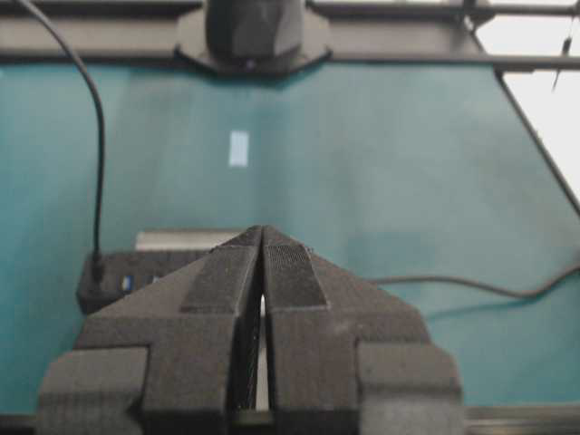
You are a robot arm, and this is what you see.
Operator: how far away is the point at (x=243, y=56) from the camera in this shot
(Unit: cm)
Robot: 71.7 cm
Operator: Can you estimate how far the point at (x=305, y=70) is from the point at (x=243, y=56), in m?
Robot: 0.080 m
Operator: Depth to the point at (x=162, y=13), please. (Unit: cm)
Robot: 83.3 cm
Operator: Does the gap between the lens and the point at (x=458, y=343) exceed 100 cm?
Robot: no
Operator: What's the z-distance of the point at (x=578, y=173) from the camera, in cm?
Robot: 59.0 cm
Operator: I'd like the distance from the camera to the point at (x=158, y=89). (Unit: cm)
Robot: 68.5 cm
